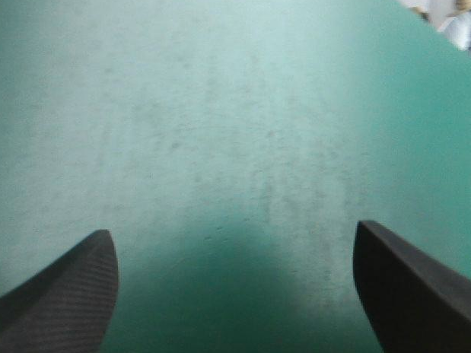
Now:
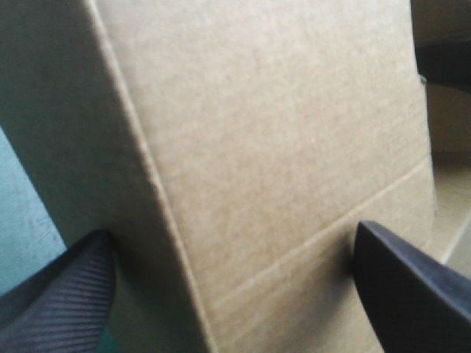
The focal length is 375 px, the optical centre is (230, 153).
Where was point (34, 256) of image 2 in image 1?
[253, 158]
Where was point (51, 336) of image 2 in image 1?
on the gripper
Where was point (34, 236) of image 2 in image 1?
[255, 141]
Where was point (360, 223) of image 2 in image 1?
on the gripper
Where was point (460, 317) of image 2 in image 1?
on the gripper
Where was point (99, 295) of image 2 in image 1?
on the gripper
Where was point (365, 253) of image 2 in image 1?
on the gripper
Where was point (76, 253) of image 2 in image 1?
on the gripper
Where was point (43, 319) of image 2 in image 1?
on the gripper
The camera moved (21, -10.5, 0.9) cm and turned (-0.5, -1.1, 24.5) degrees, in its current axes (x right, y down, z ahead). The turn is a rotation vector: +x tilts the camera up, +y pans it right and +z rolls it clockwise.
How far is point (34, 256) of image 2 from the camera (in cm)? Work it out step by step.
Match in image 1: (253, 158)
Lens distortion: small
Without the rotation = (253, 158) rotated by (0.5, 1.1, -24.5) degrees = (259, 143)
Disparity in x = 259 - 34 = 225 px
Pixels from centre = 259 - 230 = 29 px
Depth = (focal length · move right - pixels from centre · move ahead) / disparity = (375 · 21 - 29 · 0.9) / 225 = (7875 - 26.1) / 225 = 7848.9 / 225 = 34.9 cm
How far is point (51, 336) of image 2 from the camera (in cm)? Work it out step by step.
Match in image 1: it moves with the camera, so can't triangulate
Depth by eye ≈ 8.0 cm
